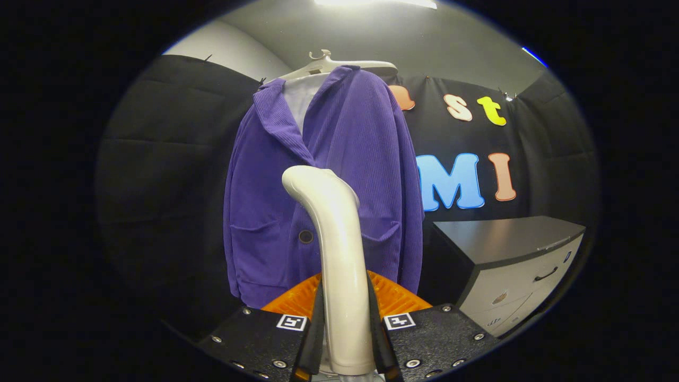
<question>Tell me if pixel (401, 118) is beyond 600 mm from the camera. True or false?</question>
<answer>False.</answer>
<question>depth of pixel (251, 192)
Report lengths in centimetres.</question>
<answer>It's roughly 29.5 cm from the lens.</answer>
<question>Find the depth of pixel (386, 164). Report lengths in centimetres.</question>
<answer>It's about 25.2 cm away.</answer>
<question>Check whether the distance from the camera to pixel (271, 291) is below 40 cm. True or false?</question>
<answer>True.</answer>
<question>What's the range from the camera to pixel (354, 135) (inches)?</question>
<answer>Around 10.2 in.</answer>
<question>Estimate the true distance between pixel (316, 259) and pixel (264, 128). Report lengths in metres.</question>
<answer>About 0.261 m, straight-line.</answer>
